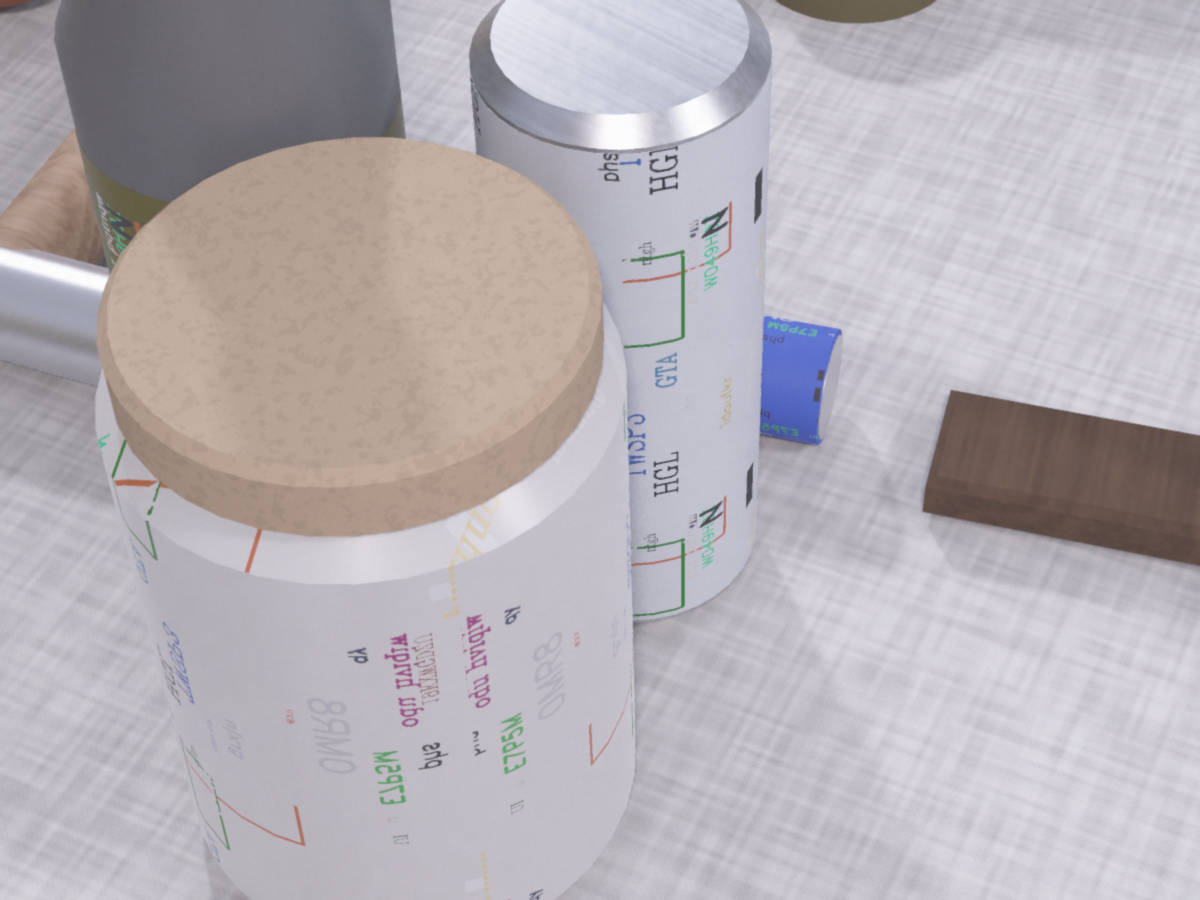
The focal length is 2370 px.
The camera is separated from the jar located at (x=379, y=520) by 0.354 metres.
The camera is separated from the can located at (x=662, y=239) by 0.412 metres.
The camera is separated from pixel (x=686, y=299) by 0.424 metres.
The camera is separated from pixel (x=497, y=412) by 0.354 metres.
